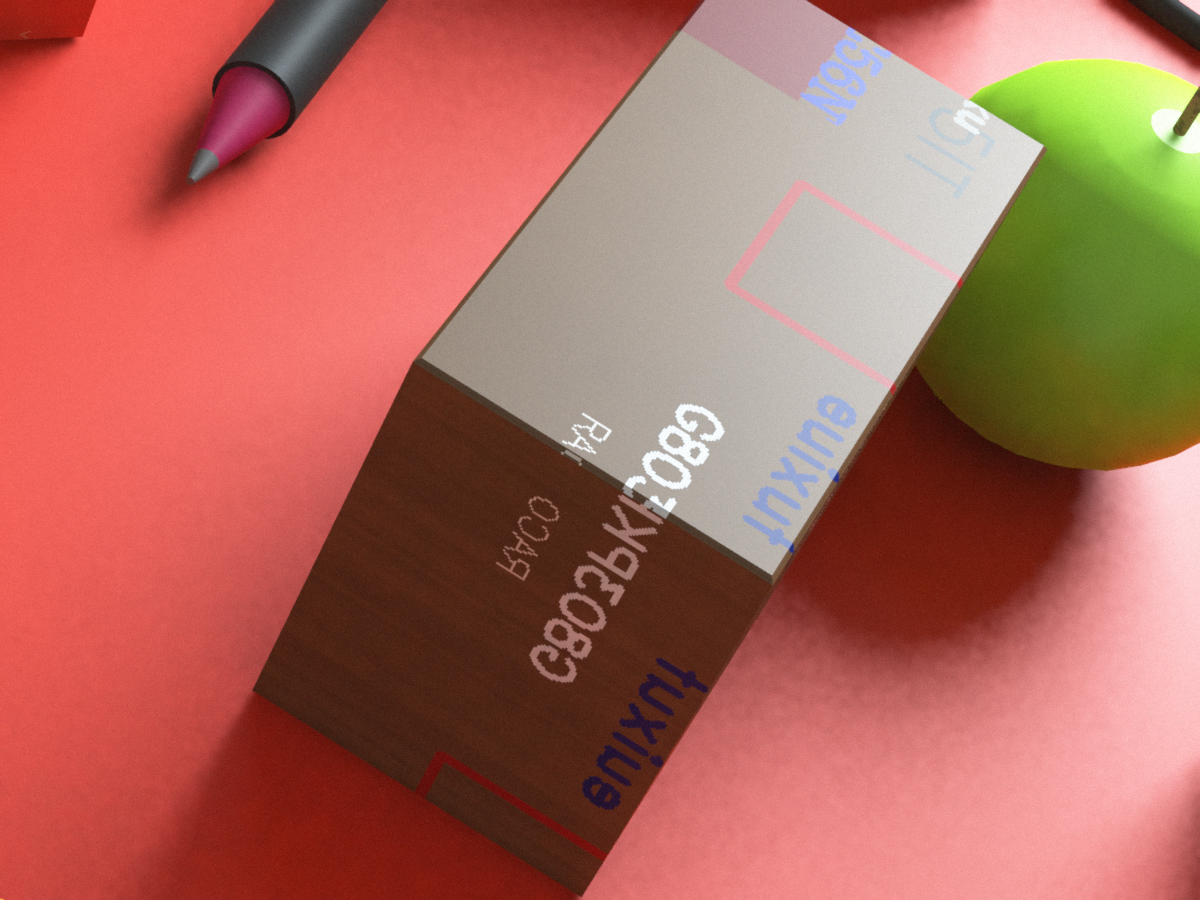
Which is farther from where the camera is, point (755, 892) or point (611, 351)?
point (755, 892)

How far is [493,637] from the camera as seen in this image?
604 millimetres

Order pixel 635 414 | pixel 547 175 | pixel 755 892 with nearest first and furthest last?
pixel 635 414 → pixel 755 892 → pixel 547 175

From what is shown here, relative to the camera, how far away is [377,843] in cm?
62.1

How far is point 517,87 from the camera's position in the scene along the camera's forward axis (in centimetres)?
74.9

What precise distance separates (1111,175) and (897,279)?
7.5cm

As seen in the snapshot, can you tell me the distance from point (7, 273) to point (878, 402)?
6.02 inches

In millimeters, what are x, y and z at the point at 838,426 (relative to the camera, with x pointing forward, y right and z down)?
(601, 35, -3)

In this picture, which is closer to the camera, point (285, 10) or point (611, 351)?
point (611, 351)

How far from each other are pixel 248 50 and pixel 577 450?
0.157 metres

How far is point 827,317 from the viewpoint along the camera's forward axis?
2.022 ft

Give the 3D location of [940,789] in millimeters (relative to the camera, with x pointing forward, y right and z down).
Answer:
(671, 55, 55)

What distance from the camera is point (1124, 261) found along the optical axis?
685mm

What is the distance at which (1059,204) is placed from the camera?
0.688 meters

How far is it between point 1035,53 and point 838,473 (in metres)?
0.238

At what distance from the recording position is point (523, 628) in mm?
600

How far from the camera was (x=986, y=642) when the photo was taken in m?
0.697
